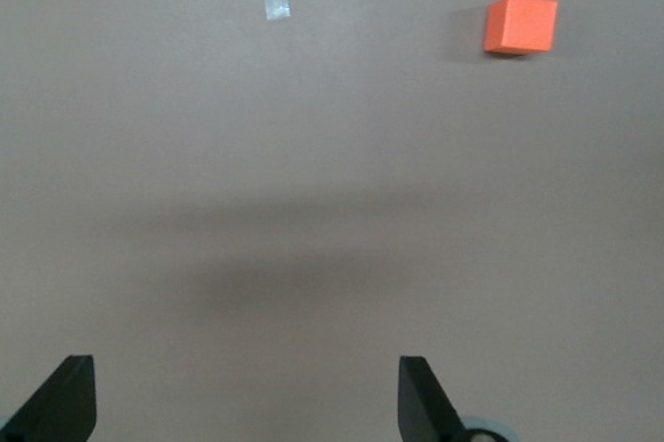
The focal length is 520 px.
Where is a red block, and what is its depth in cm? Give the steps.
Pixel: (520, 20)
Edge pixels: (488, 21), (554, 28)
Span in pixels = sqrt((554 - 488)^2 + (28 - 21)^2) = 66 px
Real span: about 6.2 cm
Depth = focal length * real span / span in pixels = 520 * 6.2 / 66 = 48.8 cm
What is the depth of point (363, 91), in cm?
55.0
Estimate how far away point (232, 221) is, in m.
0.572
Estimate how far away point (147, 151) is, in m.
0.559
